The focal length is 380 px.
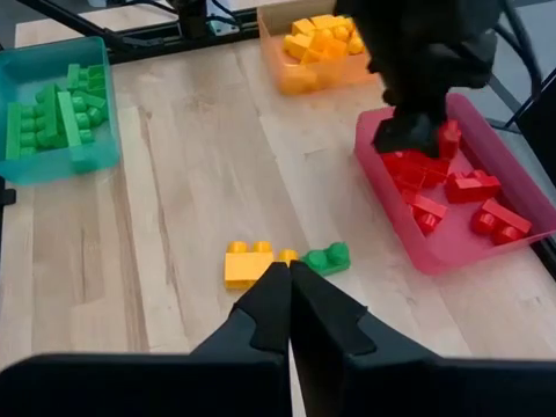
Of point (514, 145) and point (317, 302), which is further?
point (514, 145)

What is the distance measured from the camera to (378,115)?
577 mm

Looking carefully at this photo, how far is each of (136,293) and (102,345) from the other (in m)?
0.073

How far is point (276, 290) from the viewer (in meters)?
0.084

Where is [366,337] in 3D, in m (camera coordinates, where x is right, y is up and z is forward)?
(0.015, -0.022, 0.064)

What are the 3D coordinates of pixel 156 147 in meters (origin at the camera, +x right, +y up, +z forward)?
(-0.199, 0.100, 0.605)

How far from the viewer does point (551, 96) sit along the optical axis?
5.146ft

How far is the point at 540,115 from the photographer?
1.633 meters

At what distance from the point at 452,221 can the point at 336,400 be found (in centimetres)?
54.8

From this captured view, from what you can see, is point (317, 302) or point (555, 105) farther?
point (555, 105)

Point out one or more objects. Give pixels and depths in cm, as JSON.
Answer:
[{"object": "trays", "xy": [463, 203], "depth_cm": 57.1}]

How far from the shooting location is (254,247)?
1.637ft

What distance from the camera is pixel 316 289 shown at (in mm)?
85

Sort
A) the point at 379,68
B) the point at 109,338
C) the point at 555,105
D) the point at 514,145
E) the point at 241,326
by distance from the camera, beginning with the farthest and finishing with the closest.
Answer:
the point at 514,145, the point at 555,105, the point at 109,338, the point at 379,68, the point at 241,326

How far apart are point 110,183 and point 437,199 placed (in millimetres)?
496

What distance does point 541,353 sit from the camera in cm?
46.7

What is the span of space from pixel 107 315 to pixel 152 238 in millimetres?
118

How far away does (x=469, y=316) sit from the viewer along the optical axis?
486 millimetres
